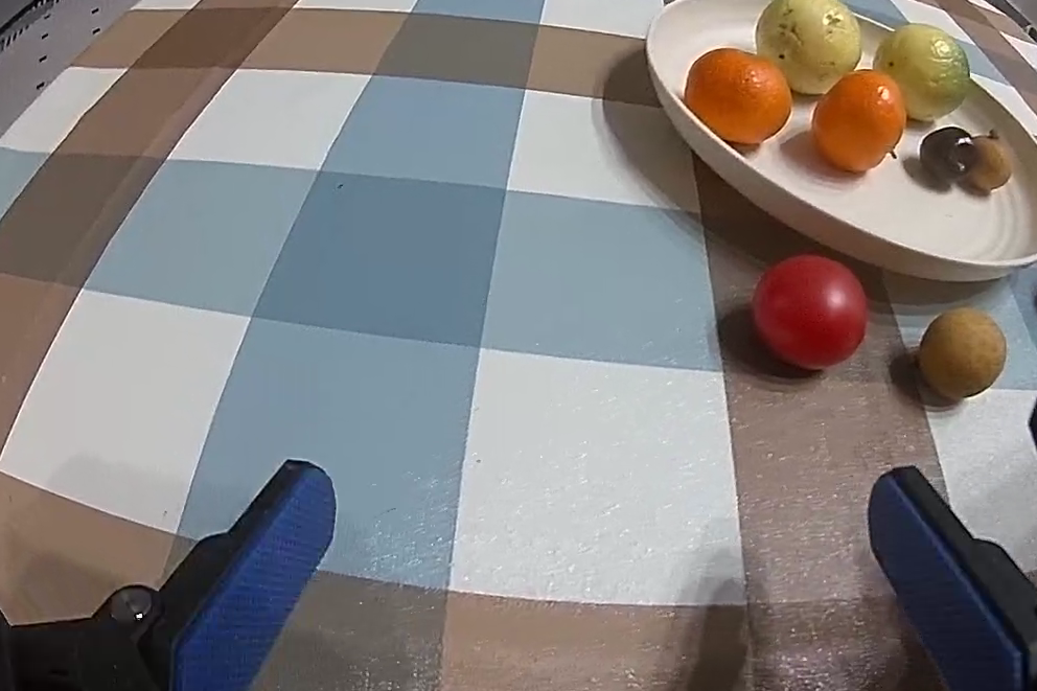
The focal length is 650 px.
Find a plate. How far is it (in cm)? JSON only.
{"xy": [975, 236], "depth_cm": 23.4}
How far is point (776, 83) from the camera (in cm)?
22.2
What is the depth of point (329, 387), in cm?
15.1
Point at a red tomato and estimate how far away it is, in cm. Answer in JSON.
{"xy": [807, 302], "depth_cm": 16.3}
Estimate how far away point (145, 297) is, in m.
0.157
